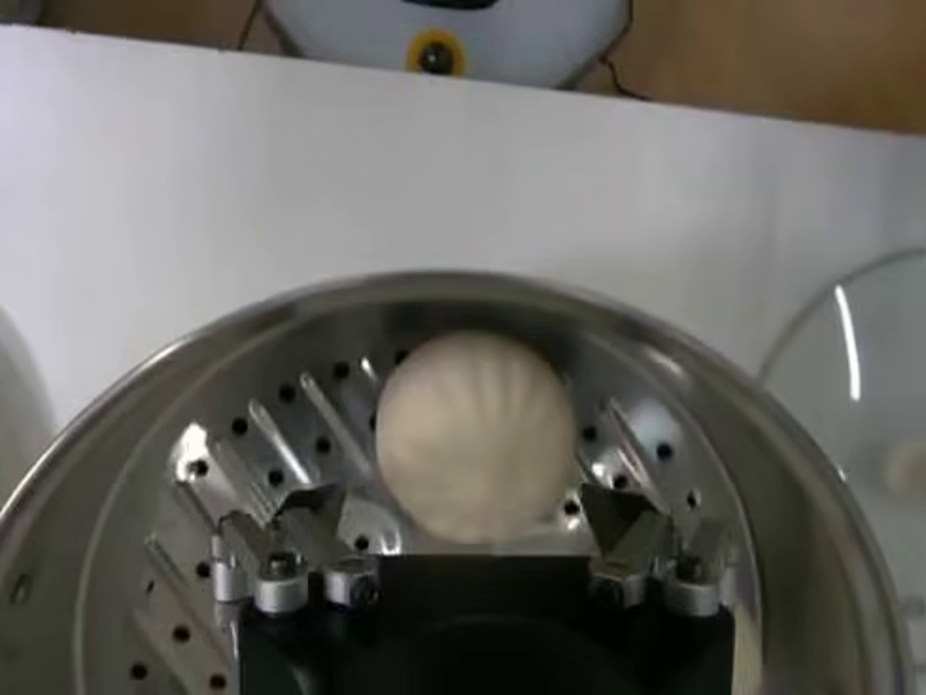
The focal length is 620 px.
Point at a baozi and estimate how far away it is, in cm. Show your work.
Location: (477, 433)
Endpoints: (375, 437), (577, 437)
Span in pixels = 577 - 375 = 202 px
True span: about 7.3 cm
Depth = focal length * true span / span in pixels = 620 * 7.3 / 202 = 22.4 cm
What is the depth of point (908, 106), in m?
1.129
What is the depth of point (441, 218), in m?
0.391
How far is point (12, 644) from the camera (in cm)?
20.0
